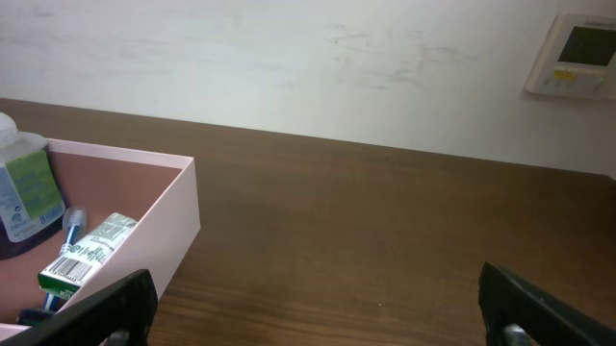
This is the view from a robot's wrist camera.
Determine how far the end effector tips are from the toothpaste tube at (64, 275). I need it in millimeters.
240 mm.
Report the distance the small white box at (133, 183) lies ahead of the fingertips along the gripper's heading. I need it in millimeters.
226 mm.
left or right for the small white box
Left.
